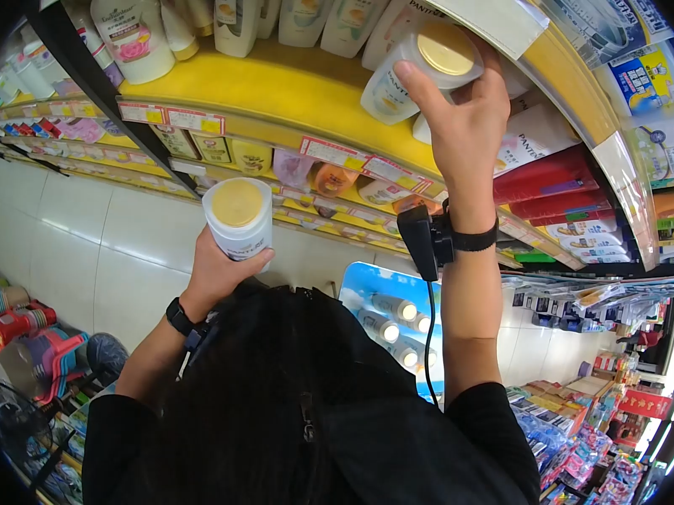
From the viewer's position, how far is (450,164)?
0.556 ft

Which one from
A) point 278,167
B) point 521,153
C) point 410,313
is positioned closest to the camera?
point 521,153

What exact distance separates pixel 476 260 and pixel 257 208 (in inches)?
7.98

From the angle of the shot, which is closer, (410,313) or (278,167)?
(278,167)

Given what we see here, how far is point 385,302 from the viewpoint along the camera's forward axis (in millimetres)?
770

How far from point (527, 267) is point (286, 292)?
0.86 meters

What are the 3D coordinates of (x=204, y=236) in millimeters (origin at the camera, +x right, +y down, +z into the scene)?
(-152, -18, 268)

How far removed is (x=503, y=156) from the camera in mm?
252

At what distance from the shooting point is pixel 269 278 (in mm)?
1299

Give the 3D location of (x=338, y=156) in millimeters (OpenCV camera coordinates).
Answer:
(1, -130, 337)

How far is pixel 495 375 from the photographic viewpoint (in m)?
0.23

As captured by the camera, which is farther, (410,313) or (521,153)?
(410,313)

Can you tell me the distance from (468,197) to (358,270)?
694mm

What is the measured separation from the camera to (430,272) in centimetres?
23.9

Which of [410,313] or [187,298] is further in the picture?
[410,313]

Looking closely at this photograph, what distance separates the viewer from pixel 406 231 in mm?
229

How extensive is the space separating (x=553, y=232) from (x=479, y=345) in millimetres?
383

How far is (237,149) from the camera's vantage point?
410mm

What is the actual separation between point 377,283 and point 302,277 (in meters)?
0.51

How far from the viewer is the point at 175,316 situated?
0.26 m

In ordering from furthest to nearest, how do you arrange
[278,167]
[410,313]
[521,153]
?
[410,313] → [278,167] → [521,153]

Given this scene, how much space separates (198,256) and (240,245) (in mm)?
80

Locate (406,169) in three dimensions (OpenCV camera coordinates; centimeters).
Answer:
(9.7, -11.6, 34.1)
